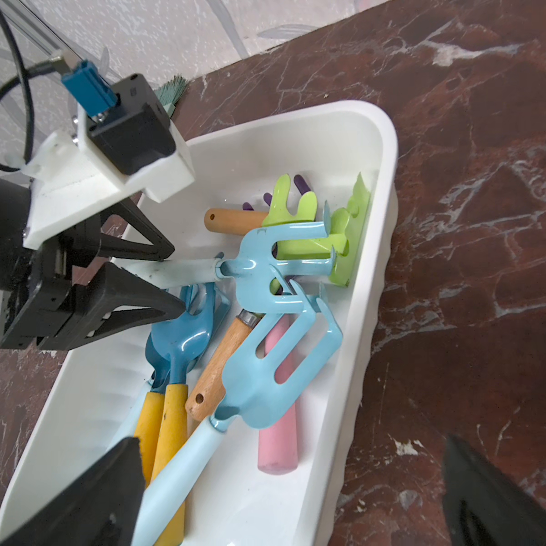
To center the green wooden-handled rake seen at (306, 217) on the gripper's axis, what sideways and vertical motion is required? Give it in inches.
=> Right: 0.4 inches, then up: 0.9 inches.
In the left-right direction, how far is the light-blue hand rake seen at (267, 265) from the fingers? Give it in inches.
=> Left: 0.7 inches.
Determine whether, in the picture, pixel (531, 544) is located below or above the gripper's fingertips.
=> Below.
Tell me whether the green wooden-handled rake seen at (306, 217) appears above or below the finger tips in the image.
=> Above.
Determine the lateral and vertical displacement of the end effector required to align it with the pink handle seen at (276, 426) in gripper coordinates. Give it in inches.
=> Left: 0.3 inches, then down: 3.1 inches.
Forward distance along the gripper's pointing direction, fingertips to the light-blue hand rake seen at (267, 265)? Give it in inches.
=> 5.6 inches.
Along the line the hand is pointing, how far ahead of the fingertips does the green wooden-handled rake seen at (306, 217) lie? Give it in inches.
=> 6.3 inches.
